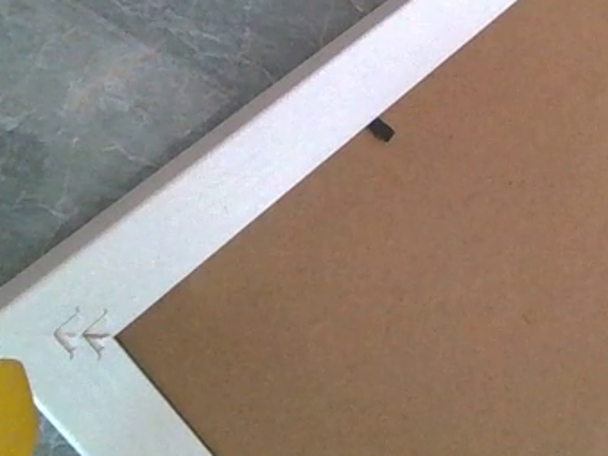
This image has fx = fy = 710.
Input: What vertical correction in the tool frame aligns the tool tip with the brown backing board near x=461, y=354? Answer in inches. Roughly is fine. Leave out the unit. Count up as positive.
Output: -3
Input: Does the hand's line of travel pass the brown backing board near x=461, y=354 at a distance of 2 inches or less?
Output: nope
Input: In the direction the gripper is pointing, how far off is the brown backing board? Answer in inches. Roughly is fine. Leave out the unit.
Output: 3
